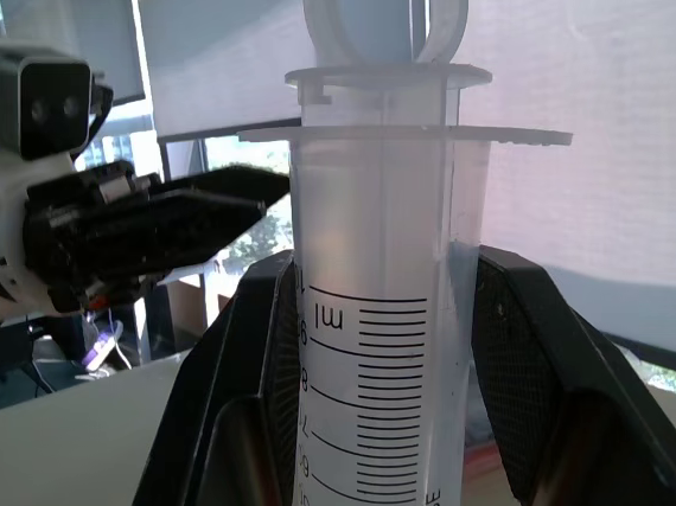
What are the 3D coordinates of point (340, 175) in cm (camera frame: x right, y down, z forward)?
(0.1, -1.3, 7.9)

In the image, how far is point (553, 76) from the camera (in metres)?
0.643

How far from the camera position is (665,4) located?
538 mm

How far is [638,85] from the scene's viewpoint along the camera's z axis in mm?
574

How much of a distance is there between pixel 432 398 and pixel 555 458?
2.8cm

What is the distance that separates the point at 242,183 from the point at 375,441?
0.142 meters

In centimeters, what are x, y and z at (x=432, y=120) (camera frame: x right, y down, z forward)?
(1.6, -2.2, 8.0)

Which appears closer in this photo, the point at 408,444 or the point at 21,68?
the point at 408,444

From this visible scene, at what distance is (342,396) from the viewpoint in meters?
0.089

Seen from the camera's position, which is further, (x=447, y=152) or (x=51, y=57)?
(x=51, y=57)

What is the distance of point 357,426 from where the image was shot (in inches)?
3.53

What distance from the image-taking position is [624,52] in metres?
0.577

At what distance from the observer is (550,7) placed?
2.032ft

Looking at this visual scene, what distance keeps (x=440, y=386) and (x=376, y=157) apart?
4.5 centimetres

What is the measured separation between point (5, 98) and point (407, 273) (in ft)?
0.575

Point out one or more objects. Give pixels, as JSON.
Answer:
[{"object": "plunger", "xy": [384, 10]}]

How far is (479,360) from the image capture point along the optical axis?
0.092 metres

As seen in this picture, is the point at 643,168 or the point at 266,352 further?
the point at 643,168
